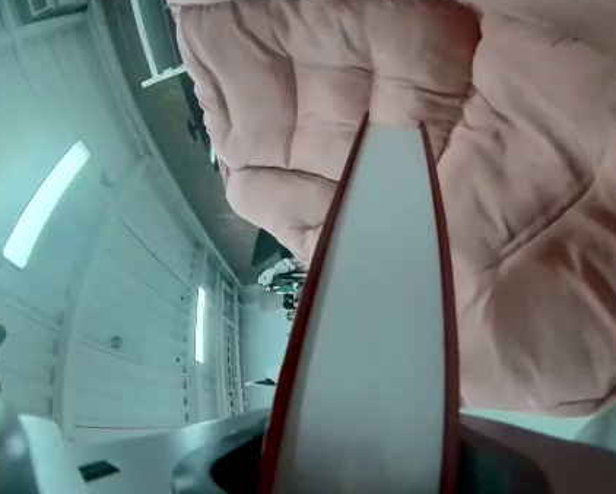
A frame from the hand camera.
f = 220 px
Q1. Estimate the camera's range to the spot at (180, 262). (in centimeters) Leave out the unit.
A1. 366.3

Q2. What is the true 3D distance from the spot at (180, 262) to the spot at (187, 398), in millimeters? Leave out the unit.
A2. 2145

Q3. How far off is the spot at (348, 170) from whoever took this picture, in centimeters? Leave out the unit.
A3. 12.6

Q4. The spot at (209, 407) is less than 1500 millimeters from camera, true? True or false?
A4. False.

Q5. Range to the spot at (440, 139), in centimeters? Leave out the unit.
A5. 28.7

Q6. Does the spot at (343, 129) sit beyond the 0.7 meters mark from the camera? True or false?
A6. False.

